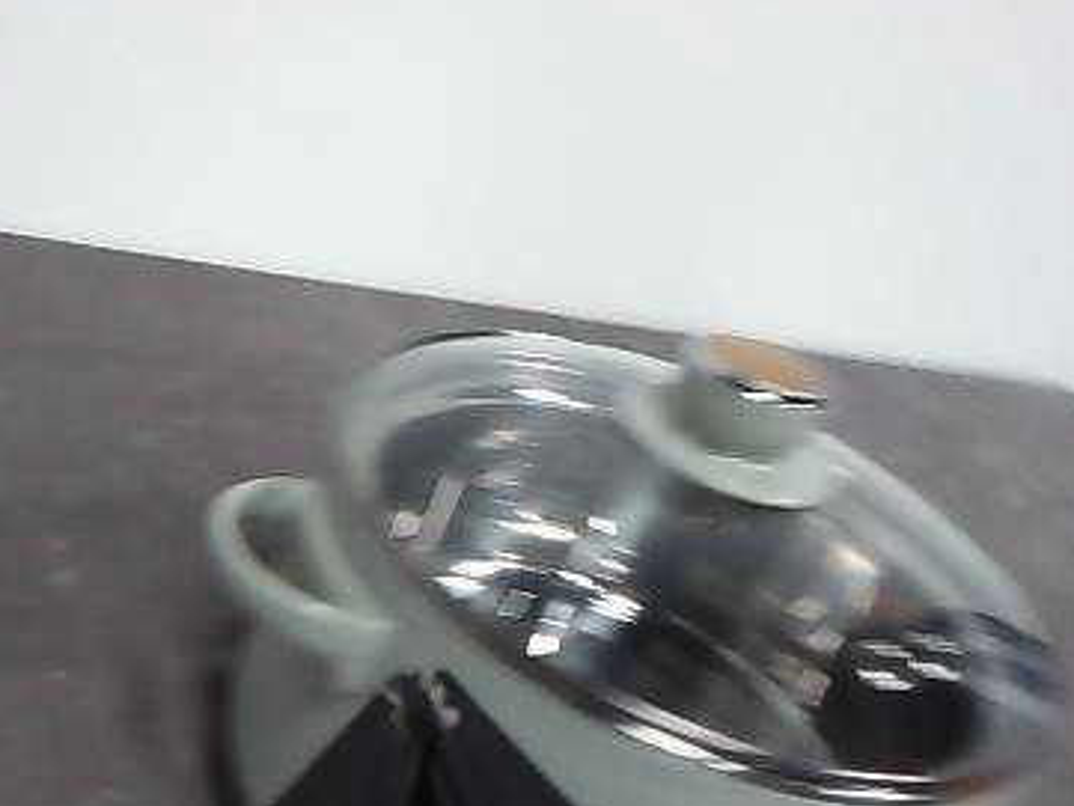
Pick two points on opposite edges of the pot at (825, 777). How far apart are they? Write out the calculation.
True size ≈ 25.4 cm
Edges: (220, 494), (1052, 734)
Size in the image = √((1052 - 220)² + (734 - 494)²) = 866 px
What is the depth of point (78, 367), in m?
0.698
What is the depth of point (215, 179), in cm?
85.3
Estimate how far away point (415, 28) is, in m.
0.840
